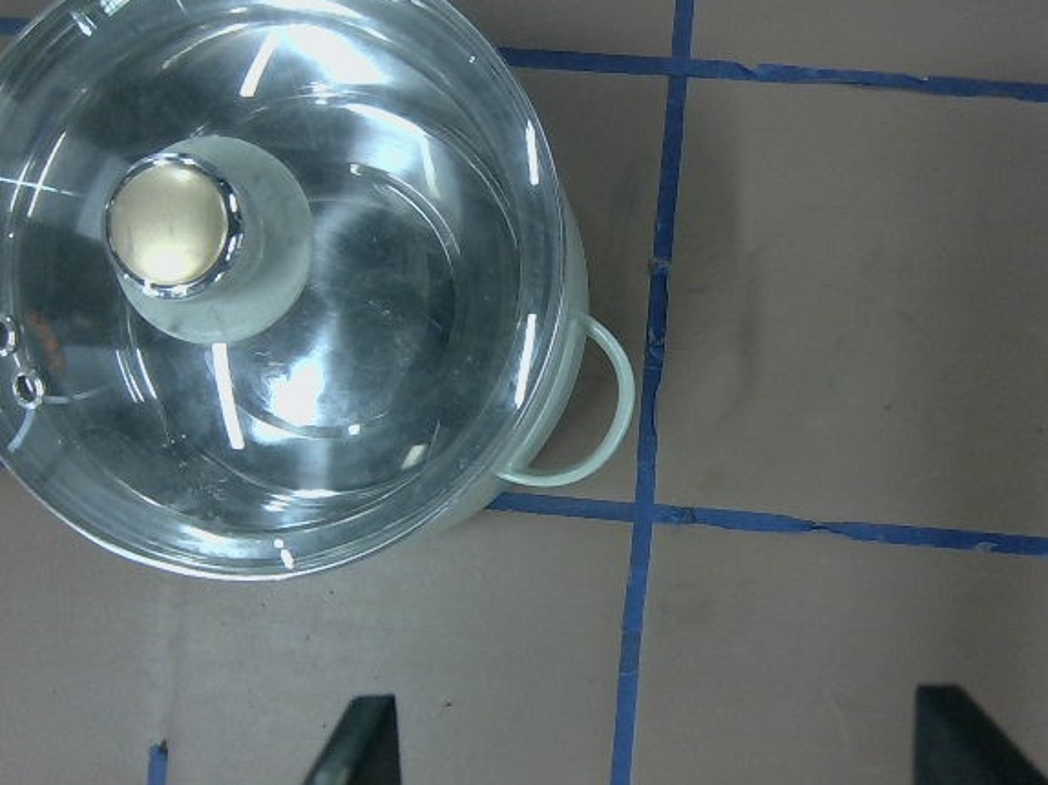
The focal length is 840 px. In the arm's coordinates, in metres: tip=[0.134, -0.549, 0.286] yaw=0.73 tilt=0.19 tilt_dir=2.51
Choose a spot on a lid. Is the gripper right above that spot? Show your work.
Lid: at (282, 247)
Going straight down, the gripper lands at: (635, 559)
Offset right in the image ~ -0.117 m
Offset up in the image ~ 0.122 m
Image right, in the arm's axes = (cos(yaw), sin(yaw)) = (cos(0.73), sin(0.73)) = (0.745, 0.667)
Image up, in the arm's axes = (-sin(yaw), cos(yaw)) = (-0.667, 0.745)
Move = offset right * image right + offset up * image up = -0.117 * (0.745, 0.667) + 0.122 * (-0.667, 0.745) = (-0.169, 0.013) m
New position = tip + move = (0.134, -0.549) + (-0.169, 0.013) = (-0.035, -0.536) m
Length of the move = sqrt((-0.169)**2 + 0.013**2) = 0.169 m
Lined up (within 0.02 m)? 0.169 >= 0.02, so no
